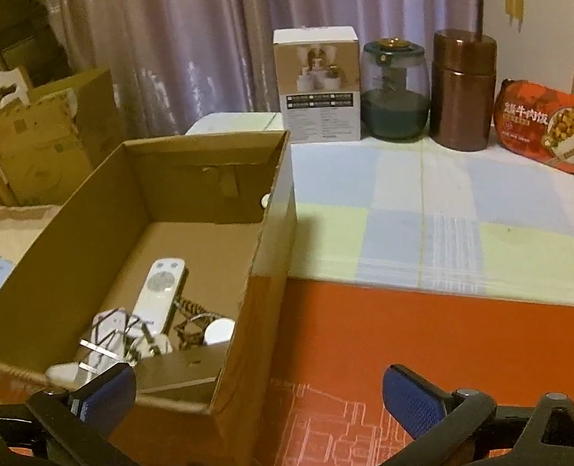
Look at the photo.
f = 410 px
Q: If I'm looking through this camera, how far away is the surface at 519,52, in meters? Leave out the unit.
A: 0.904
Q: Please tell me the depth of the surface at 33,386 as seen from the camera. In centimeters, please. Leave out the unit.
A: 21.4
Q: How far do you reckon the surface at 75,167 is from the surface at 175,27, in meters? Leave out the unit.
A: 0.780
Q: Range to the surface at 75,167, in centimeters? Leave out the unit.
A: 113.3
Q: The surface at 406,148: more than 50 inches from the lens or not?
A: No.
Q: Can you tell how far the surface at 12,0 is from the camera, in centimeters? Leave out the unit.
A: 133.0
